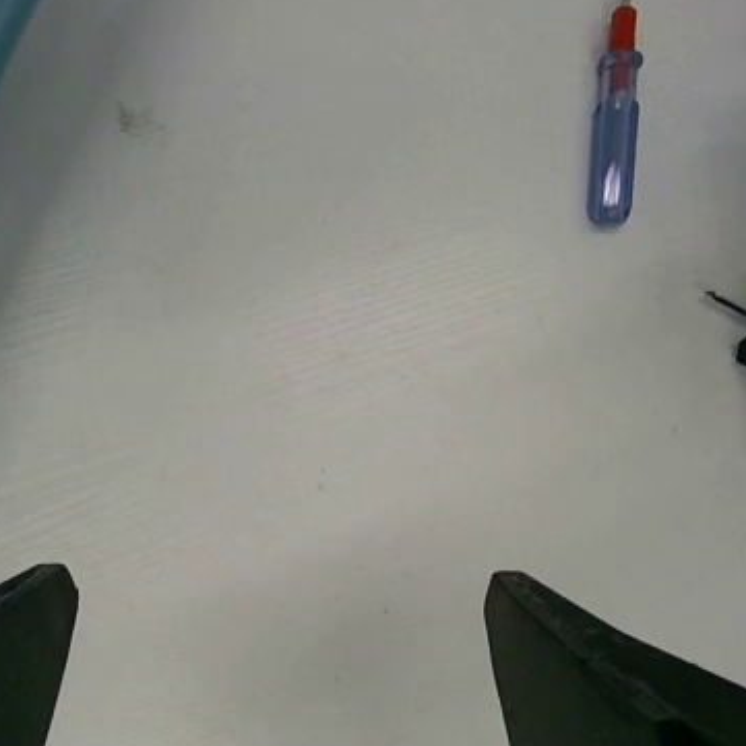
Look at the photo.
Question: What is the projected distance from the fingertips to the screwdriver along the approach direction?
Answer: Only counting the approach direction, the screwdriver is forward of the fingertip plane by 32.0 cm.

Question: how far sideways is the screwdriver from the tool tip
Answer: The horizontal offset in the image from the tool tip to the screwdriver is 15.2 cm to the right.

